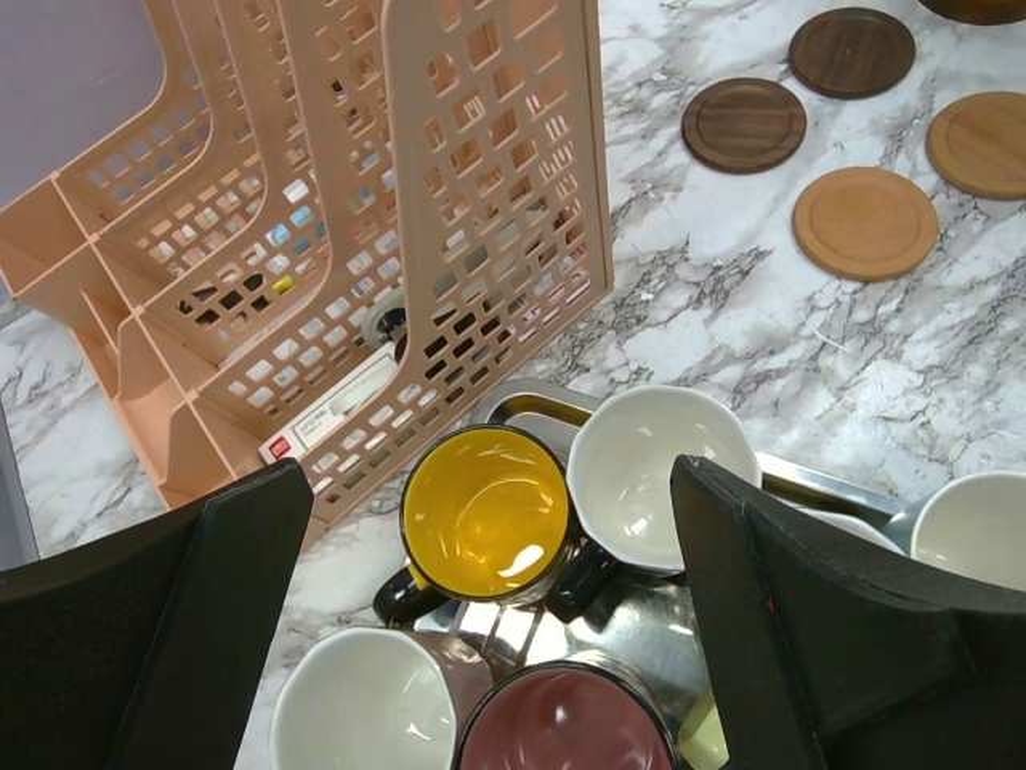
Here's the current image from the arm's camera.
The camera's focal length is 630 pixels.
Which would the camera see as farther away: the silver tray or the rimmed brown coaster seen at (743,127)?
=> the rimmed brown coaster
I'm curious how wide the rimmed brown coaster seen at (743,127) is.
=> ~89 mm
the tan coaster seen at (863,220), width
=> ~90 mm
